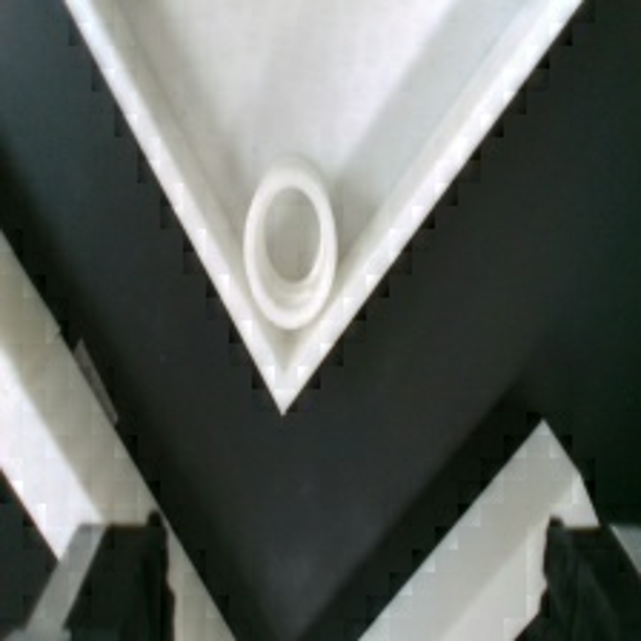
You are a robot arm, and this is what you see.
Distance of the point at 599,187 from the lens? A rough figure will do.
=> The point at 599,187 appears at a camera distance of 19 cm.
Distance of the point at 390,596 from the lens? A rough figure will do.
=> The point at 390,596 appears at a camera distance of 21 cm.
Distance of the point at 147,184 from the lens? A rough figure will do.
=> The point at 147,184 appears at a camera distance of 18 cm.
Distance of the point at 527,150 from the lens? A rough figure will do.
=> The point at 527,150 appears at a camera distance of 18 cm.
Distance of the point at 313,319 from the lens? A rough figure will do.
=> The point at 313,319 appears at a camera distance of 17 cm.
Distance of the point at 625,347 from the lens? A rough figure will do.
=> The point at 625,347 appears at a camera distance of 20 cm.
